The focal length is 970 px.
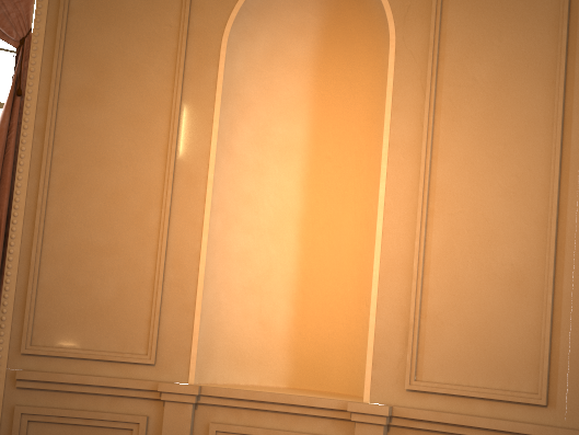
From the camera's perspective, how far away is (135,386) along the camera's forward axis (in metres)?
4.98

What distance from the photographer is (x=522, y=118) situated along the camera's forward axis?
442 centimetres

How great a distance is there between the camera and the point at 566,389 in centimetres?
409

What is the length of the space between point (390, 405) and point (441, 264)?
2.34 ft

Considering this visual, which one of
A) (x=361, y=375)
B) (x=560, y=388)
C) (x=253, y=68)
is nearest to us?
(x=560, y=388)

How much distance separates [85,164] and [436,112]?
73.5 inches

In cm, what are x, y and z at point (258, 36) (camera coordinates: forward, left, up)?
(539, 17, 100)

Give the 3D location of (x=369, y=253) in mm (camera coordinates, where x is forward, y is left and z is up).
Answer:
(5108, -422, -191)

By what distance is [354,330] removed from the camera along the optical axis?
16.9ft

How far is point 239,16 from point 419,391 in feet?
7.20

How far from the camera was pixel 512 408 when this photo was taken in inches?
167

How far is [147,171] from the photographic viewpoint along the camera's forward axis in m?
5.16

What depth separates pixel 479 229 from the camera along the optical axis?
4472 millimetres

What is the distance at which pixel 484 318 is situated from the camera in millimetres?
4396

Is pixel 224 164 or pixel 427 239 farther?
pixel 224 164

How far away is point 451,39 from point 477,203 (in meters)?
0.82

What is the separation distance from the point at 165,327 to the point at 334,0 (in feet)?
6.55

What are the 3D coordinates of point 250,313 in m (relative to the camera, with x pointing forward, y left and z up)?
(5.30, 0.21, -0.53)

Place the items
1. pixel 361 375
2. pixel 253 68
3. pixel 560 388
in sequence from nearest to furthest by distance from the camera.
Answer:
pixel 560 388 → pixel 361 375 → pixel 253 68

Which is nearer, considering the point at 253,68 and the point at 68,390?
the point at 68,390

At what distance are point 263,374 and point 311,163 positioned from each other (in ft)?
3.91

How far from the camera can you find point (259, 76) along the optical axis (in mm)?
5414
